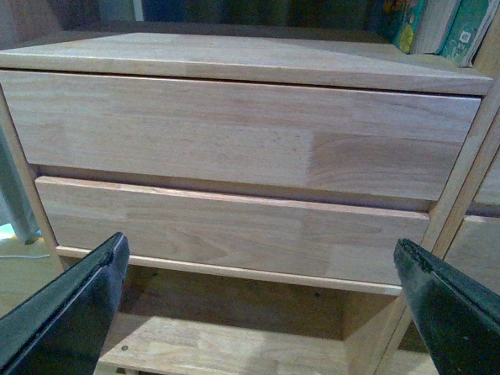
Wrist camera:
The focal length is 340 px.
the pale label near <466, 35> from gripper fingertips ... 41 cm
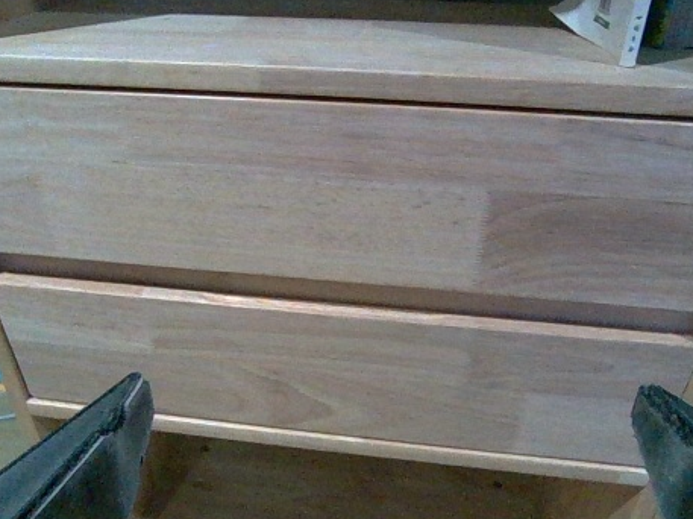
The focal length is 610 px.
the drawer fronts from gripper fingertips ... 31 cm
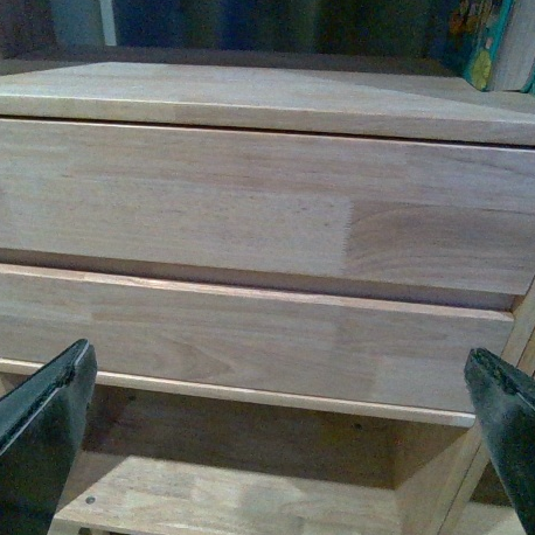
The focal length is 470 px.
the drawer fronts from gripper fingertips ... 31 cm
